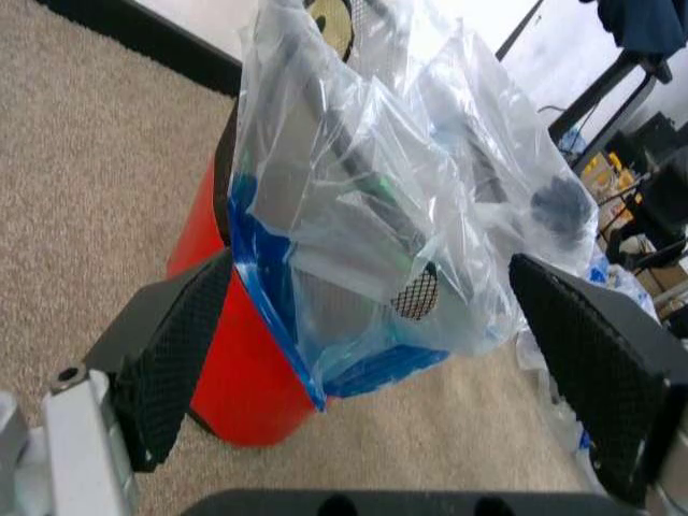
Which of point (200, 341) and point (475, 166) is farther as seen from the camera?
point (475, 166)

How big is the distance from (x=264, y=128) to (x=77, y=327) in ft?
0.803

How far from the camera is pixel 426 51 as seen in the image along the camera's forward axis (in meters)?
0.300

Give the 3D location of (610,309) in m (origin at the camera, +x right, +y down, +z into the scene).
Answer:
(0.067, 0.009, 0.086)

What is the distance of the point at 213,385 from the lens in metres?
0.277

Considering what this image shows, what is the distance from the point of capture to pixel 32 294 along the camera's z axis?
0.279m

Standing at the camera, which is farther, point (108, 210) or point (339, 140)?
point (108, 210)

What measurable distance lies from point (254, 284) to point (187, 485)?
19.2cm

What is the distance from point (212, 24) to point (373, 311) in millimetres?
438

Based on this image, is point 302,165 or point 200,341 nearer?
point 200,341

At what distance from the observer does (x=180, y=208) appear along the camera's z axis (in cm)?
40.6

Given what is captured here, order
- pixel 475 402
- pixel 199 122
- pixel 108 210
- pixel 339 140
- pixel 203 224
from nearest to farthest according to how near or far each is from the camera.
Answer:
pixel 339 140 → pixel 203 224 → pixel 108 210 → pixel 199 122 → pixel 475 402

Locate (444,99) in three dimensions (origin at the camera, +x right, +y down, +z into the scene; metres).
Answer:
(0.091, -0.108, 0.307)

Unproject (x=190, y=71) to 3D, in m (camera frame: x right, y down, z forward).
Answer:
(-0.218, -0.206, 0.498)

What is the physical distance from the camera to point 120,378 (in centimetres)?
7.3

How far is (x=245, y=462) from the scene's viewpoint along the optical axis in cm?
33.0

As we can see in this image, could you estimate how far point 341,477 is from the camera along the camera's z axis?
390mm

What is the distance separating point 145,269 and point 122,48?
0.244 m

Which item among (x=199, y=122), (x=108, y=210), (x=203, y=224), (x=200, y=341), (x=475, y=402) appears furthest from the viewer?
(x=475, y=402)

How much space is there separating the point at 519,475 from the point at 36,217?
0.750 meters

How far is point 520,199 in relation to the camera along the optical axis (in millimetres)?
271

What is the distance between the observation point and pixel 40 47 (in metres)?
0.368

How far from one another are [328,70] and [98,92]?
1.251 feet
